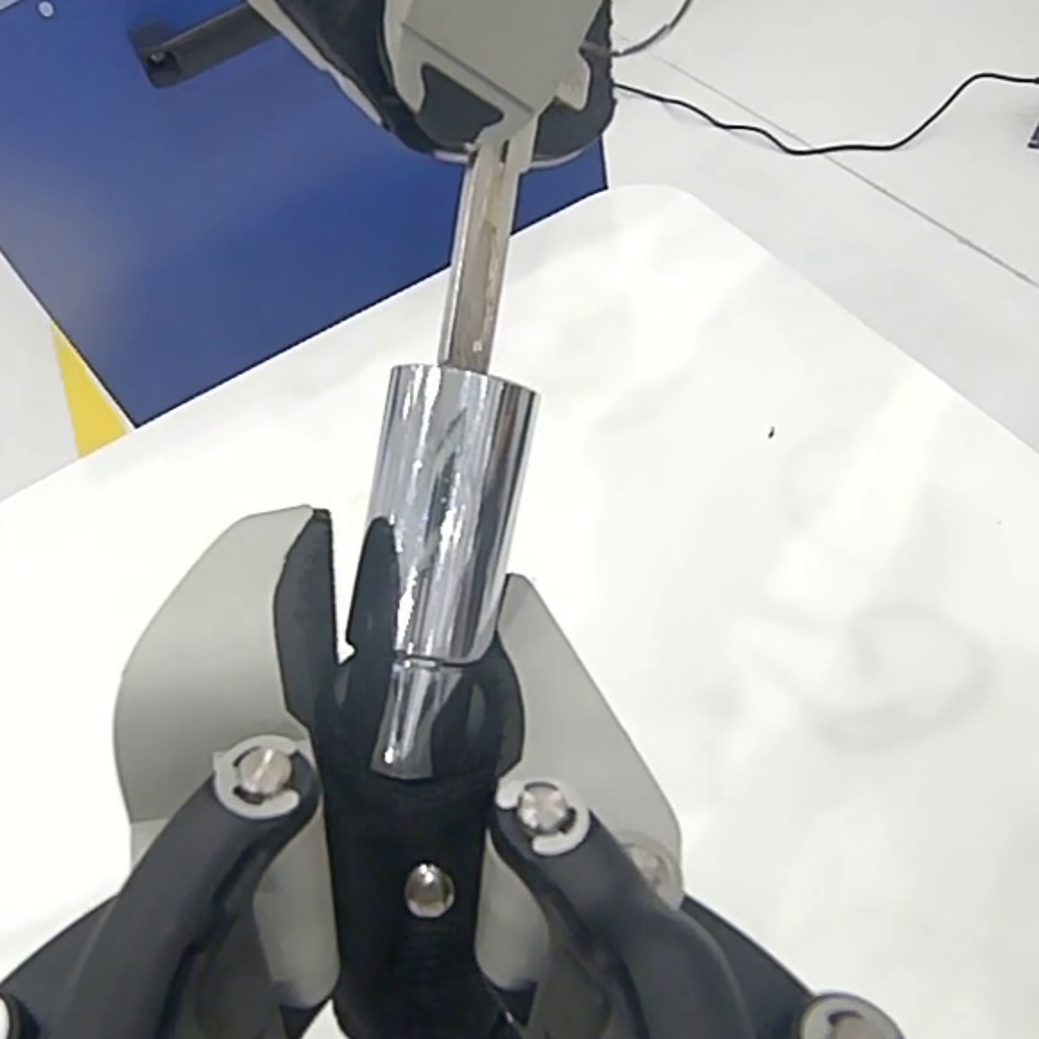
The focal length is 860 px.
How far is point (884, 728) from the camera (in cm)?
32.2
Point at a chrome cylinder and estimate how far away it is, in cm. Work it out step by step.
Pixel: (454, 432)
Edges: (396, 776), (466, 369)
Apparent size = √((466 - 396)² + (776 - 369)²) = 413 px
Physical size ≈ 5.1 cm
Distance = focal length · physical size / apparent size = 860 · 5.1 / 413 = 10.6 cm
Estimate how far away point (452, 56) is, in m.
0.09
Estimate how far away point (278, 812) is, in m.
0.09
